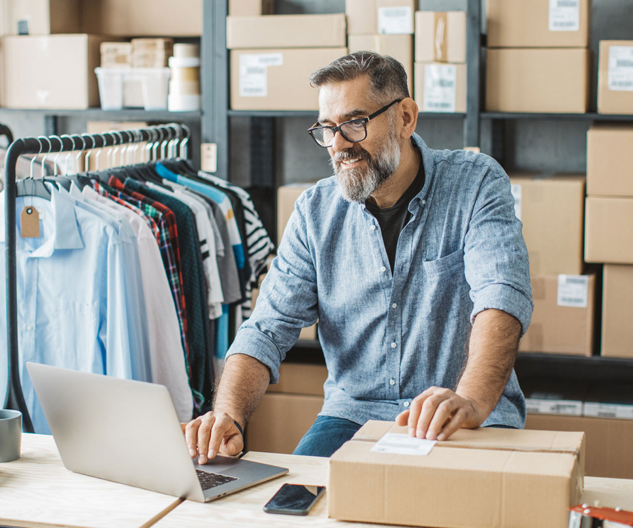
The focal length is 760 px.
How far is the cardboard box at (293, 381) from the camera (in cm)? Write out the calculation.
Edge pixels: (267, 388), (323, 392)
Actual span ≈ 21.2 cm
Span in the image = √((323 − 267)² + (392 − 388)²) = 56 px
Depth = focal length × actual span ÷ span in the image = 760 × 21.2 ÷ 56 = 287.7 cm
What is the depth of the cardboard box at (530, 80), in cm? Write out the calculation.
Edge pixels: (485, 80), (588, 80)
Actual span ≈ 33.8 cm
Span in the image = 588 − 485 = 103 px
Depth = focal length × actual span ÷ span in the image = 760 × 33.8 ÷ 103 = 249.4 cm
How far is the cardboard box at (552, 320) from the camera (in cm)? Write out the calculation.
Edge pixels: (559, 274), (559, 353)
Actual span ≈ 26.7 cm
Span in the image = 353 − 274 = 79 px
Depth = focal length × actual span ÷ span in the image = 760 × 26.7 ÷ 79 = 256.9 cm
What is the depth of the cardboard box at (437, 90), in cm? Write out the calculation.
Edge pixels: (414, 87), (466, 87)
Actual span ≈ 17.7 cm
Span in the image = 466 − 414 = 52 px
Depth = focal length × actual span ÷ span in the image = 760 × 17.7 ÷ 52 = 258.7 cm
